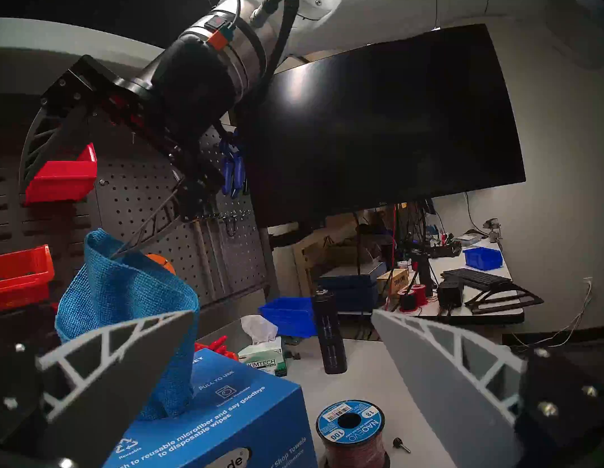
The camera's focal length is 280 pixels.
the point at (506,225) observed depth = 184.8 cm
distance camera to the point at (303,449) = 21.7 cm
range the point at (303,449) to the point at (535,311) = 244.8 cm
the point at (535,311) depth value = 186.1 cm
